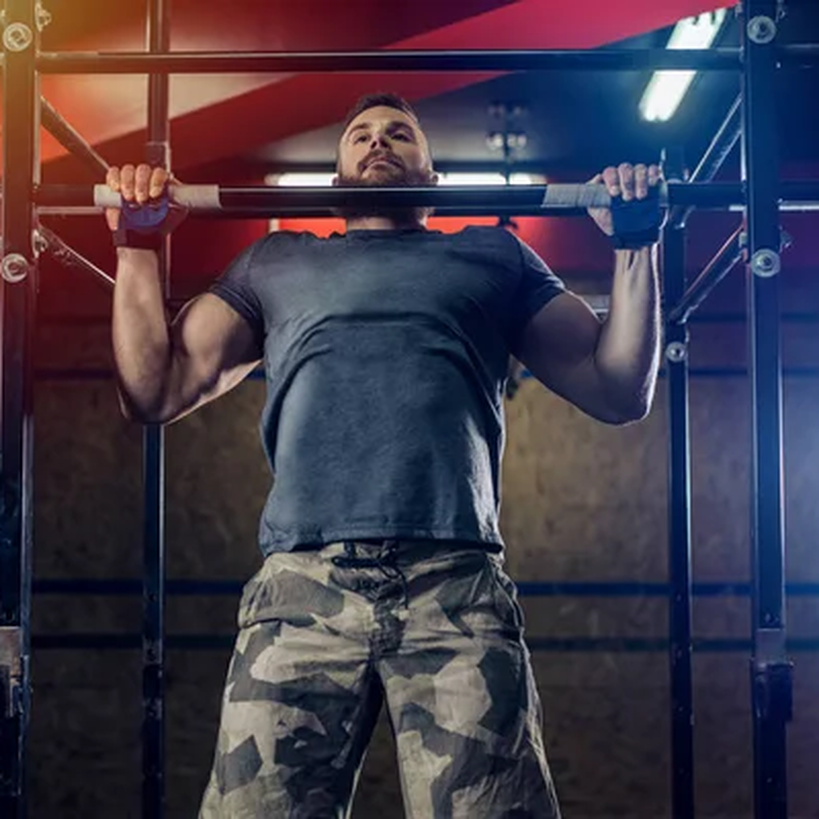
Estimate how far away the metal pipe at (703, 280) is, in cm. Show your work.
Endpoints: (746, 232), (671, 322)
Physical size ≈ 23.7 cm
Apparent size = √((746 − 671)² + (322 − 232)²) = 117 px
Focal length ≈ 1140 px
Distance = focal length × physical size / apparent size = 1140 × 23.7 / 117 = 230.9 cm
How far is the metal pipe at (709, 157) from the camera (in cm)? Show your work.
Endpoints: (742, 108), (674, 225)
Physical size ≈ 29.1 cm
Apparent size = √((742 − 674)² + (225 − 108)²) = 135 px
Distance = focal length × physical size / apparent size = 1140 × 29.1 / 135 = 245.7 cm
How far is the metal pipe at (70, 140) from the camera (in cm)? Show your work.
Endpoints: (39, 107), (104, 174)
Physical size ≈ 17.2 cm
Apparent size = √((104 − 39)² + (174 − 107)²) = 93 px
Distance = focal length × physical size / apparent size = 1140 × 17.2 / 93 = 210.8 cm
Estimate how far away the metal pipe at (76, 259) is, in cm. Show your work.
Endpoints: (34, 240), (115, 281)
Physical size ≈ 17.3 cm
Apparent size = √((115 − 34)² + (281 − 240)²) = 91 px
Distance = focal length × physical size / apparent size = 1140 × 17.3 / 91 = 216.7 cm
